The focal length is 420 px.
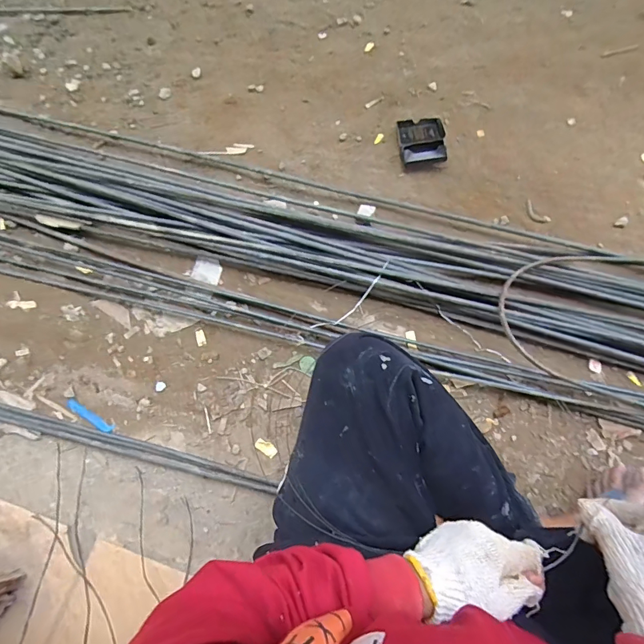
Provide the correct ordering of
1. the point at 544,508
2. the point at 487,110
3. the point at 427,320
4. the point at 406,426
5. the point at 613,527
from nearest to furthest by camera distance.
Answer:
1. the point at 613,527
2. the point at 406,426
3. the point at 544,508
4. the point at 427,320
5. the point at 487,110

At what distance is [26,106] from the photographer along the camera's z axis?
0.955m

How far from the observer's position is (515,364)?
0.696 metres

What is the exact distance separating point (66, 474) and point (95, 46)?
1.018 meters

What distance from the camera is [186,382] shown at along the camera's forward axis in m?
0.717

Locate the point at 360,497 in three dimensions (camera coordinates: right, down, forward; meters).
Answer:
(0.041, 0.190, 0.450)

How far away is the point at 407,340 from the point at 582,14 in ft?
3.205

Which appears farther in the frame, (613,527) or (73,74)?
(73,74)

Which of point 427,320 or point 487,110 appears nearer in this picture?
point 427,320

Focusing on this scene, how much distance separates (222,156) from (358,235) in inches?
14.58

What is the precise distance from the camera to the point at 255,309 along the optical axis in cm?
76.8

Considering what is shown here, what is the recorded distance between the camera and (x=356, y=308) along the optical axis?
75.8 cm

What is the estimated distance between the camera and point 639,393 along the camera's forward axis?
66.3 cm

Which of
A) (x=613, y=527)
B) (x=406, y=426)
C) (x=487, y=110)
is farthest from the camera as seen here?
(x=487, y=110)

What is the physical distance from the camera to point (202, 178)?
0.874 metres

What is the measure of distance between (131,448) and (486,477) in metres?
0.534

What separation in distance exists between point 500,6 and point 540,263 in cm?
77.4

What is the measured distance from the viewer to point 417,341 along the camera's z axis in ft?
2.376

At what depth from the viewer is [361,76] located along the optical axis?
0.991 meters

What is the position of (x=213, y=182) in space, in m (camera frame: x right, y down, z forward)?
(-0.226, -0.290, 0.862)

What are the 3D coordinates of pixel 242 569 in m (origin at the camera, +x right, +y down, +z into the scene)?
(-0.064, 0.198, 0.333)

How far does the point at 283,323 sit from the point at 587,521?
20.43 inches

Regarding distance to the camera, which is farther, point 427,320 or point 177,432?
point 427,320
